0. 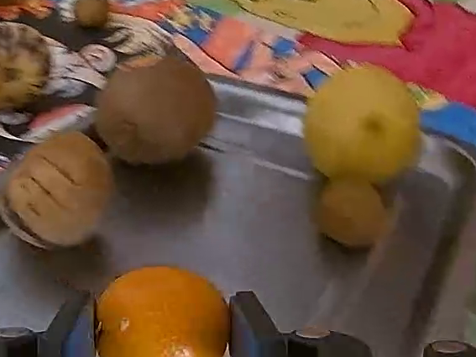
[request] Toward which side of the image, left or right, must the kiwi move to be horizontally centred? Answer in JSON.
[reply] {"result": "right"}
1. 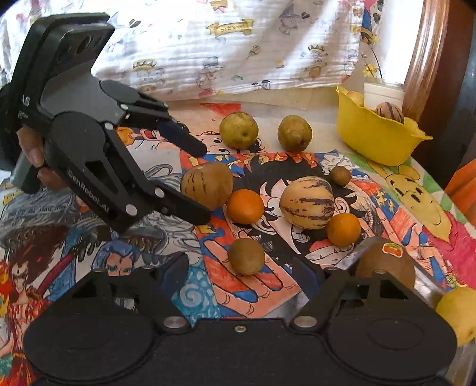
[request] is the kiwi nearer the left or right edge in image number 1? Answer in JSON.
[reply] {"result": "right"}
